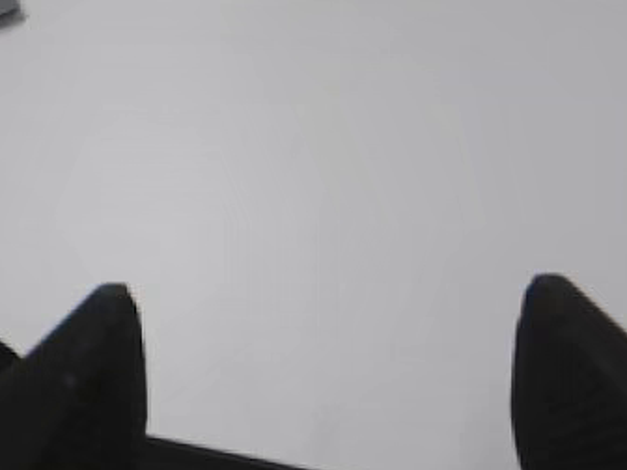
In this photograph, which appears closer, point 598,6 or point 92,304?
point 92,304

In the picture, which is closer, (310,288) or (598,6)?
(310,288)

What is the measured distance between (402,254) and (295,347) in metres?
0.053

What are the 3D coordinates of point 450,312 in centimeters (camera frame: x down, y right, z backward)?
(2.8, 5.1, -33.9)

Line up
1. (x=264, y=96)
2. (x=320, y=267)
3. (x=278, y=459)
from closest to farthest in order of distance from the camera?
(x=278, y=459), (x=320, y=267), (x=264, y=96)

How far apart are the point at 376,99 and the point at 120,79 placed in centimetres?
10.8

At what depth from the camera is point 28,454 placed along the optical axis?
0.082m

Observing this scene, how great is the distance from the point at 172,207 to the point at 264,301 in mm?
53

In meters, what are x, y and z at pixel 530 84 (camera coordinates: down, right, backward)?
(-0.062, 0.090, -0.374)

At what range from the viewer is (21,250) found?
0.356 metres

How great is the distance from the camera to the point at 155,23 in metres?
0.393

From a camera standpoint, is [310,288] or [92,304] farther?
[310,288]

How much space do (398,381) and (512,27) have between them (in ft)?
0.529

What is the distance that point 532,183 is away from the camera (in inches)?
14.06

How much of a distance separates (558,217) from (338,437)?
0.118 m

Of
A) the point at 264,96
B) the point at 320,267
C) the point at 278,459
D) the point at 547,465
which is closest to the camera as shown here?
the point at 547,465

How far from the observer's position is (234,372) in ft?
1.097

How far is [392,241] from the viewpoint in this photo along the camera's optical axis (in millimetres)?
350

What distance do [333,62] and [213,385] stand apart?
0.142 m

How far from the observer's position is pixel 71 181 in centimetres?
36.6

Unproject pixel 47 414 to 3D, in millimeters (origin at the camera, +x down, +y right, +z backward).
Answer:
(17, -25, -88)

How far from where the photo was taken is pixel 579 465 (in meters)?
0.098

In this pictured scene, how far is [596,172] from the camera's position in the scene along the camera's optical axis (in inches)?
14.09
